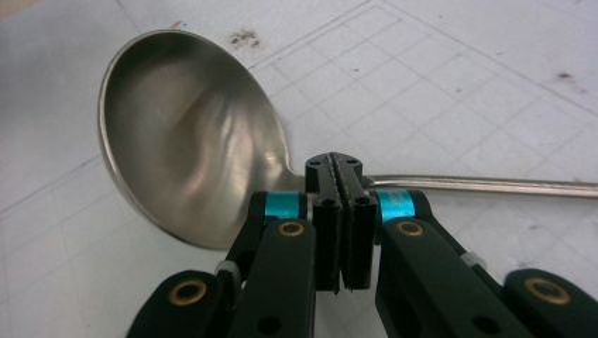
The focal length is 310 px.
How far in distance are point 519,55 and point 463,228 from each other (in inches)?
3.73

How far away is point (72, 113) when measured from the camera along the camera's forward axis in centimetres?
16.6

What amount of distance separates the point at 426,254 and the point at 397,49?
126 mm

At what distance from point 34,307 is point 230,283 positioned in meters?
0.100

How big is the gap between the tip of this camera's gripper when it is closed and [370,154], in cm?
2.7

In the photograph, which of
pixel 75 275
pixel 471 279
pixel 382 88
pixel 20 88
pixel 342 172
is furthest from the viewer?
pixel 20 88

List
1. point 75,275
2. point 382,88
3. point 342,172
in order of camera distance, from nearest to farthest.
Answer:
point 342,172
point 75,275
point 382,88

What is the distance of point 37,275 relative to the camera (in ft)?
0.388

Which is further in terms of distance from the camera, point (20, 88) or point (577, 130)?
point (20, 88)

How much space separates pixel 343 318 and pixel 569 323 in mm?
61

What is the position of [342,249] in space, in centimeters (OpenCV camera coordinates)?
(1.1, 2.1, 7.9)

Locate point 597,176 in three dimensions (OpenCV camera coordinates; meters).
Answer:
(0.105, 0.003, 0.107)

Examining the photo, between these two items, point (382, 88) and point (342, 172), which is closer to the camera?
point (342, 172)

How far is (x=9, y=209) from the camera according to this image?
0.138 meters

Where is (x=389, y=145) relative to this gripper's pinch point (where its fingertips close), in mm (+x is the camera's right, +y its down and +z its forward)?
(29, -16, 14)

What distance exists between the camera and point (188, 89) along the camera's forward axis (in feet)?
0.340

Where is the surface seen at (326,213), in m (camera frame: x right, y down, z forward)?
(0.007, 0.011, 0.075)

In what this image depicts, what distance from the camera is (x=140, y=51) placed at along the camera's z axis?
0.306 feet

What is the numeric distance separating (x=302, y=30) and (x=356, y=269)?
14.4cm

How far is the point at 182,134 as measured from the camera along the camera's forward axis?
10.1cm

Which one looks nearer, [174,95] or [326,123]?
[174,95]

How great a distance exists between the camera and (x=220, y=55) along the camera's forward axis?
0.353 ft

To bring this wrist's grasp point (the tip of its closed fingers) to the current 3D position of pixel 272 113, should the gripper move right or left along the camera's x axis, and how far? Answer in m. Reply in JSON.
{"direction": "left", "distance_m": 0.019}

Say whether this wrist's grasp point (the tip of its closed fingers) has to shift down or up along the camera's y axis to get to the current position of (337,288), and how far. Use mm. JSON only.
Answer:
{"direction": "down", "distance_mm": 25}

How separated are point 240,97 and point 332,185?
53 mm

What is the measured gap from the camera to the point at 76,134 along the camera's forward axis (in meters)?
0.157

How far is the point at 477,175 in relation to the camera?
11.4cm
